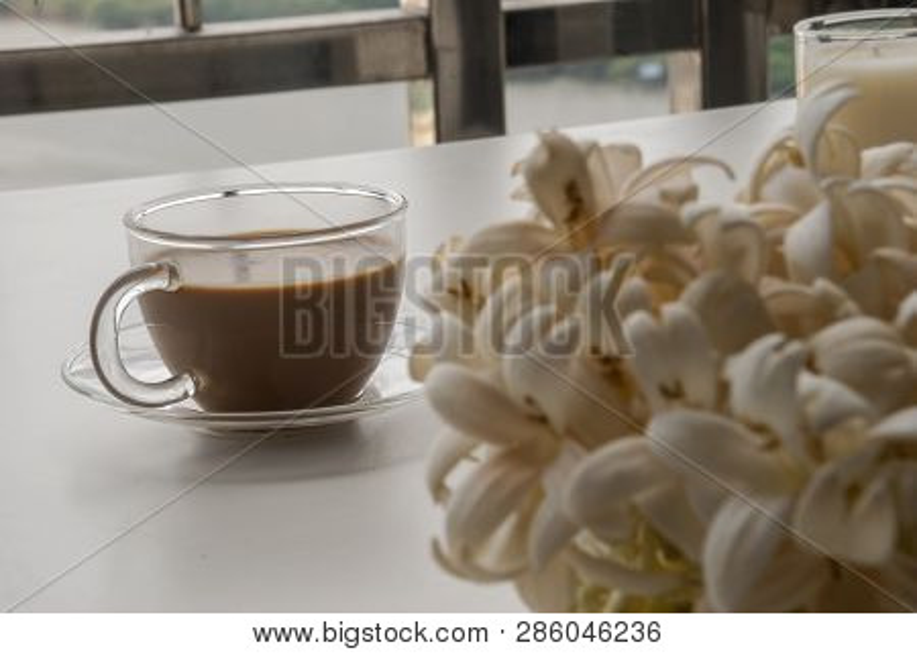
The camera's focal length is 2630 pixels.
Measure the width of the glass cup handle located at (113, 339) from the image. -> 1.3 in
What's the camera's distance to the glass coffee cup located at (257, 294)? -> 31.7 in
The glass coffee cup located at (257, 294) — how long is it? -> 3.9 in
